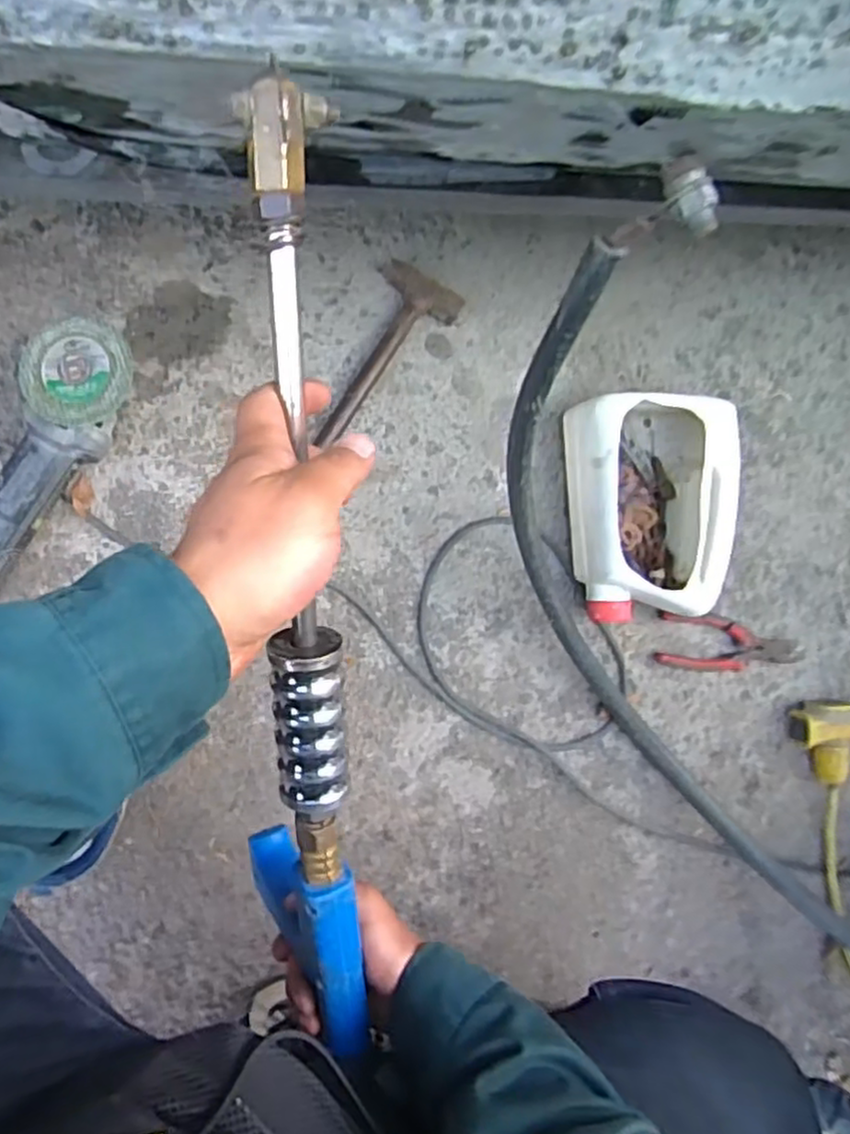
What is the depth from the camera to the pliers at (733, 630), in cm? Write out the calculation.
Edges: (654, 652), (798, 659)
Physical size parallel to the image plane: about 15.9 cm
Size in pixels = sqrt((798 - 654)^2 + (659 - 652)^2) = 144 px
Focal length: about 710 px
Depth = focal length * physical size / size in pixels = 710 * 15.9 / 144 = 78.4 cm
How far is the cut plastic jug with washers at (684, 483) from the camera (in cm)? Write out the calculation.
Edges: (625, 392), (625, 623)
Physical size parallel to the image plane: about 24.3 cm
Size in pixels = 623 - 392 = 231 px
Depth = focal length * physical size / size in pixels = 710 * 24.3 / 231 = 74.7 cm
